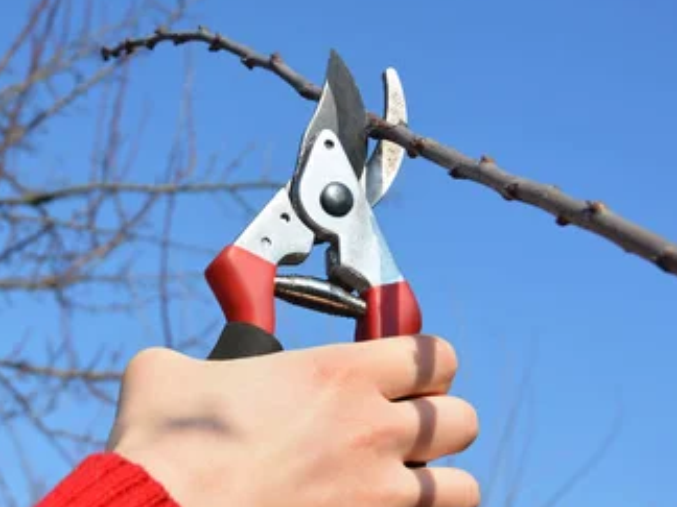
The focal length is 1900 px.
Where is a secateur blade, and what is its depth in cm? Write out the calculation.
Pixel: (339, 117)
Endpoints: (337, 53), (356, 174)
Span in pixels = √((356 − 337)² + (174 − 53)²) = 122 px
Physical span ≈ 4.5 cm
Depth = focal length × physical span ÷ span in pixels = 1900 × 4.5 ÷ 122 = 70.1 cm
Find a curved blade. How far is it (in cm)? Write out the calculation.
Pixel: (385, 149)
Endpoints: (375, 205), (398, 74)
Span in pixels = √((398 − 375)² + (205 − 74)²) = 133 px
Physical span ≈ 5.1 cm
Depth = focal length × physical span ÷ span in pixels = 1900 × 5.1 ÷ 133 = 72.9 cm
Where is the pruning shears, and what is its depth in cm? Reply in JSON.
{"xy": [335, 226], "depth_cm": 68.6}
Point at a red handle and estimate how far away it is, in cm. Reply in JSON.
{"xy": [389, 322], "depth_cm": 66.6}
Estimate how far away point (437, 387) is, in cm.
62.0
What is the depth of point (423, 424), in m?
0.601
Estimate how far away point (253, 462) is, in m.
0.564
